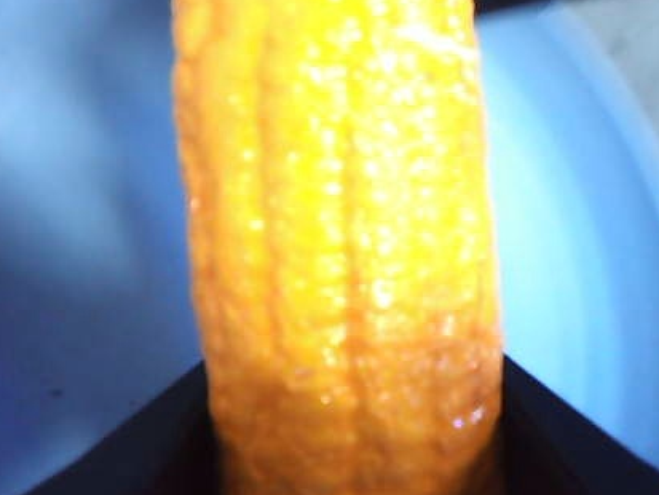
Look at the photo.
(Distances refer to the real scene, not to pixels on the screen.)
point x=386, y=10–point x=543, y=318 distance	6.4 inches
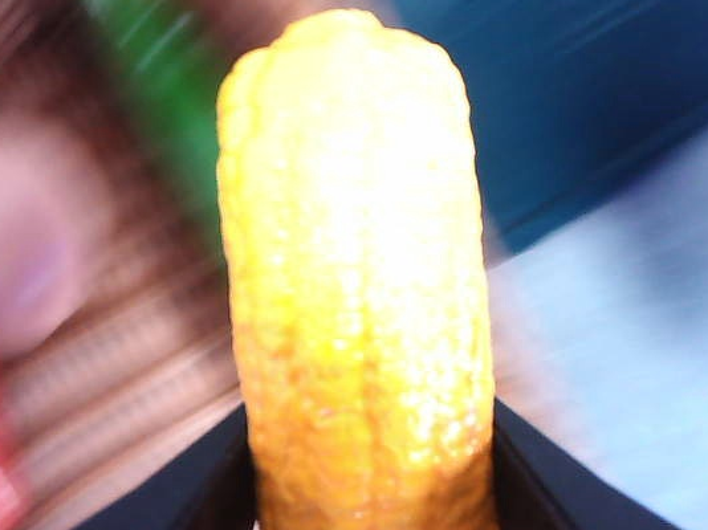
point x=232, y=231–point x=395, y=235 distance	1.0 inches
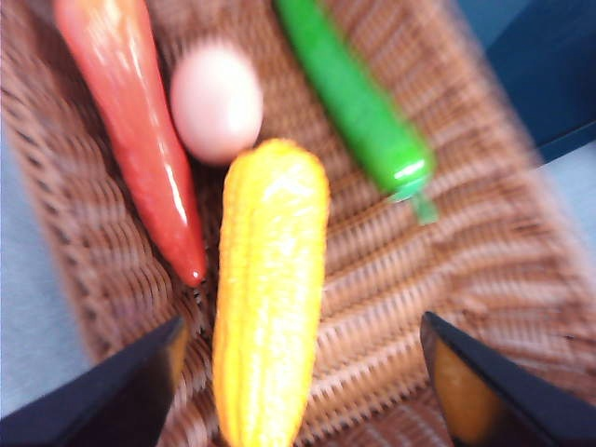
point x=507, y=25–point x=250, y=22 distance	6.4 inches
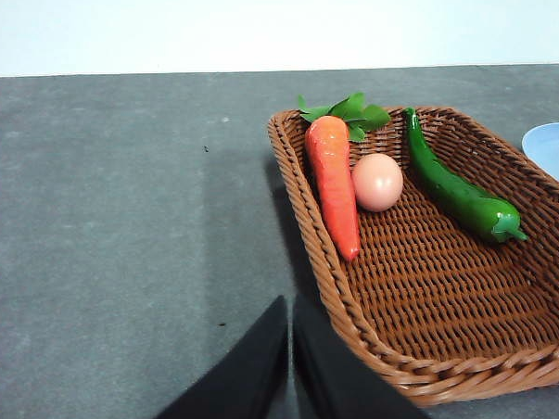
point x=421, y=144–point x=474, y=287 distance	6.2 inches
